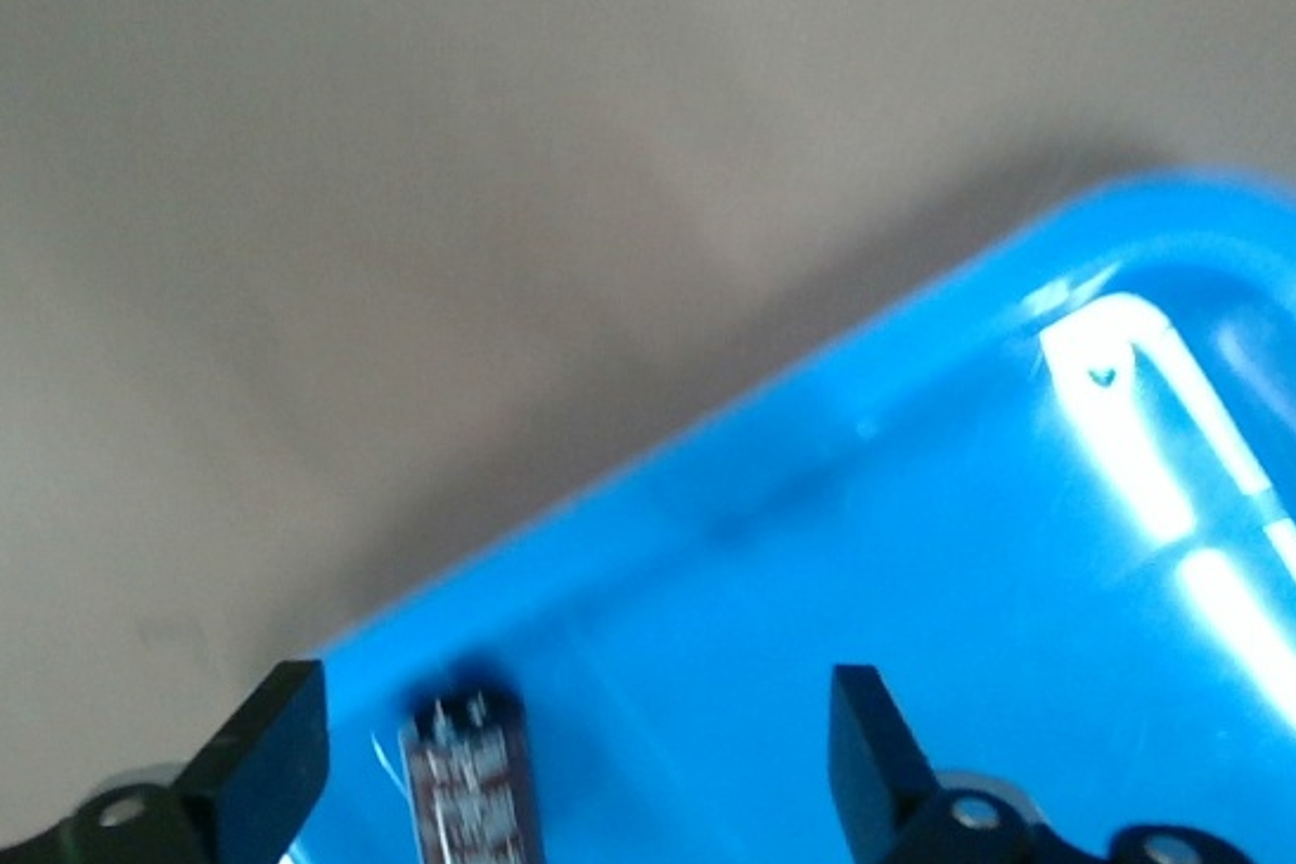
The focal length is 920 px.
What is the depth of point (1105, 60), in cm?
18.0
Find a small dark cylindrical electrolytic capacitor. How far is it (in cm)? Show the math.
Position in the image: (472, 817)
Endpoints: (412, 813), (534, 796)
Size in the image = √((534 − 412)² + (813 − 796)²) = 123 px
True size ≈ 2.8 cm
Distance from the camera = focal length × true size / size in the image = 920 × 2.8 / 123 = 20.9 cm
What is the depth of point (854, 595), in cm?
20.7
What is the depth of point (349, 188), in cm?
21.5
